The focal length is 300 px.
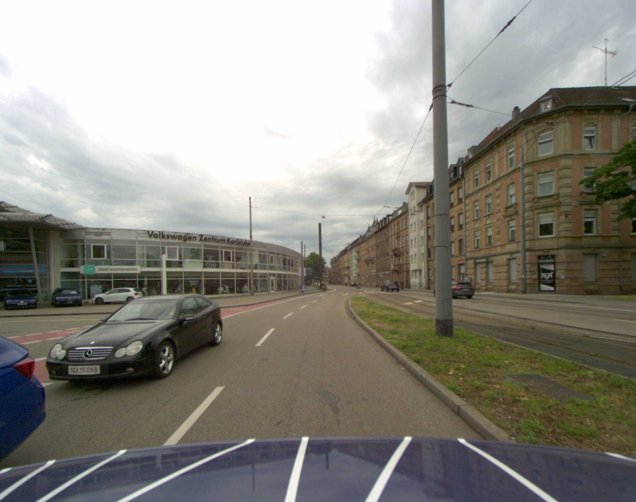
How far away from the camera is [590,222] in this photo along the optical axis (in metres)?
28.9

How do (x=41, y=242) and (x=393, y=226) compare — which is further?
(x=393, y=226)

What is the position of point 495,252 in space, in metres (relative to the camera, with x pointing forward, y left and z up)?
(32.71, -18.47, -0.25)

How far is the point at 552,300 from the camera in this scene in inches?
862

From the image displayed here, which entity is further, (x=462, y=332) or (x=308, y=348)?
(x=462, y=332)

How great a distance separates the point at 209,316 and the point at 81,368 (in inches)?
120

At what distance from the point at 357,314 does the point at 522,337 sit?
22.1 feet

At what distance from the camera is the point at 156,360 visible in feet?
15.3

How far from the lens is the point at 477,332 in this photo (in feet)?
31.2

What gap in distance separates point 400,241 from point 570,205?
3847 centimetres

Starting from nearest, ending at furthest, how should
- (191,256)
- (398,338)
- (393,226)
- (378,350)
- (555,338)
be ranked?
(378,350), (398,338), (555,338), (191,256), (393,226)

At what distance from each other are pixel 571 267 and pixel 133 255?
43.8 metres

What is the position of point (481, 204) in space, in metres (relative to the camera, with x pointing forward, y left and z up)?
(35.82, -18.28, 5.02)

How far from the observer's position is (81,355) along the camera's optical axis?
4.16 metres

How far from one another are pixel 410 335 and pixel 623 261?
95.1 ft

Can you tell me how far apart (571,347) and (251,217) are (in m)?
35.2

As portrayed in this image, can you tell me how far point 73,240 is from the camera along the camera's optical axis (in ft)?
97.4

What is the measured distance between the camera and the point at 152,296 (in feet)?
104

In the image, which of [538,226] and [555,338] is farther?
[538,226]

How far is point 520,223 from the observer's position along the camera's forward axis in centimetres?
2919

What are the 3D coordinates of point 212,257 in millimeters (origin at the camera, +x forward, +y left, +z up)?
(35468, 12478, -822)

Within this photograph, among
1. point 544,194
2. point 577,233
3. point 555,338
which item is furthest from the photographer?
point 544,194

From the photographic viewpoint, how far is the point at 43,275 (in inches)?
1066
